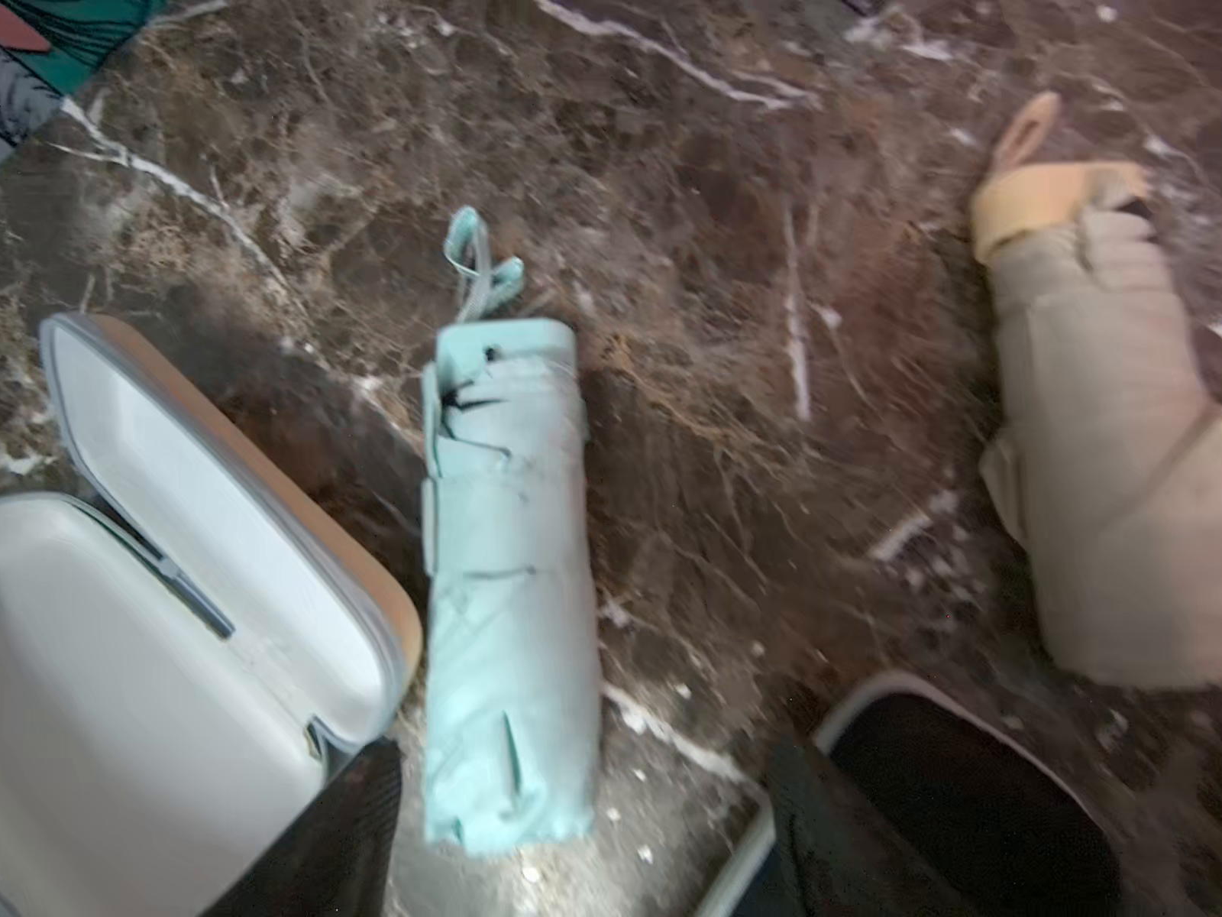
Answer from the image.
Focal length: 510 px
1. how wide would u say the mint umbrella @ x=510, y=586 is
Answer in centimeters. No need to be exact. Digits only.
6
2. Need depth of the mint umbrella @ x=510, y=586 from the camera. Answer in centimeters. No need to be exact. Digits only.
16
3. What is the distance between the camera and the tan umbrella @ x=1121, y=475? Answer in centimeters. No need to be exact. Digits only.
15
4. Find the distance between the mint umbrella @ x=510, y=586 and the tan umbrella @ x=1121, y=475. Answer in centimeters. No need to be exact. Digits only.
19
